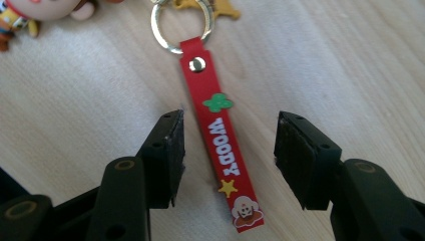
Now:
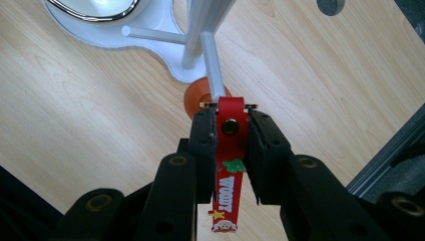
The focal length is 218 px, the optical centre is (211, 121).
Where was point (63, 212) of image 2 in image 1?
[28, 184]
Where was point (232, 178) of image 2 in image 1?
moved
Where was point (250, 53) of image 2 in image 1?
out of view
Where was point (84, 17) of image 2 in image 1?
out of view
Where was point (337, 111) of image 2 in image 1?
out of view
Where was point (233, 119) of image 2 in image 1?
moved
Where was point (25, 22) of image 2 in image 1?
out of view
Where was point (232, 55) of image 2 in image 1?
out of view
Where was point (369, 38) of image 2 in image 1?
out of view
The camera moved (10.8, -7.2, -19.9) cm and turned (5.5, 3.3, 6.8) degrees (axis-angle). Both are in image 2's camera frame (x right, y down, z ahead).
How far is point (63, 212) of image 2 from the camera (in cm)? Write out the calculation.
In image 1: (28, 184)
Lens distortion: small
Corrected for the turn = (28, 184) rotated by (-5.5, -3.3, -6.8) degrees = (9, 236)
Shift in x = 9 - 63 = -54 px
Pixels from centre = 9 - 211 = -202 px
Depth = (focal length · move right - pixels from centre · move ahead) / shift = (218 · 10.8 - (-202) · (-19.9)) / (-54) = (2354.4 - 4019.8) / (-54) = -1665.4 / (-54) = 30.8 cm
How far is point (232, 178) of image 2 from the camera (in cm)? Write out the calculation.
In image 1: it moved, so can't triangulate
Depth ≈ 10.6 cm
